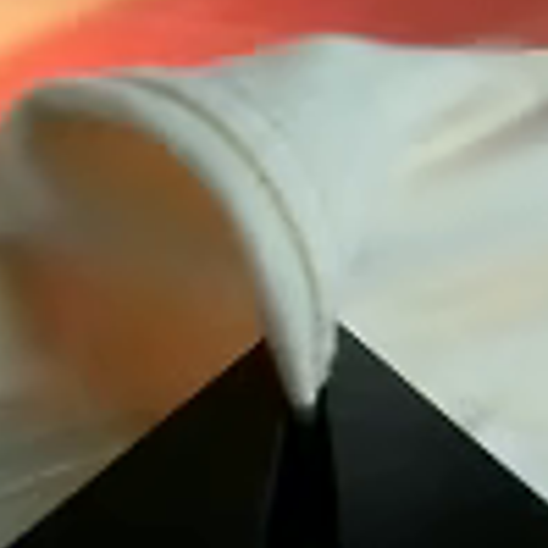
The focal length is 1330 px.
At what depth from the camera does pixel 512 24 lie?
29.2cm

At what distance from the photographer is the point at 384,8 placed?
0.882ft

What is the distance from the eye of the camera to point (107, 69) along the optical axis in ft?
0.769

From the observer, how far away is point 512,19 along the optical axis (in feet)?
0.956

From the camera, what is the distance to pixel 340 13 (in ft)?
0.860

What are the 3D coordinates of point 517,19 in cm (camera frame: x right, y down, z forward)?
(5.4, -5.7, 29.2)

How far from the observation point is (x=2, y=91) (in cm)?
22.3

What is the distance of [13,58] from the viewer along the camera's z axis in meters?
0.223

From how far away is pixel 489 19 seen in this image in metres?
0.287

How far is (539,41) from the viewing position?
29.9 cm
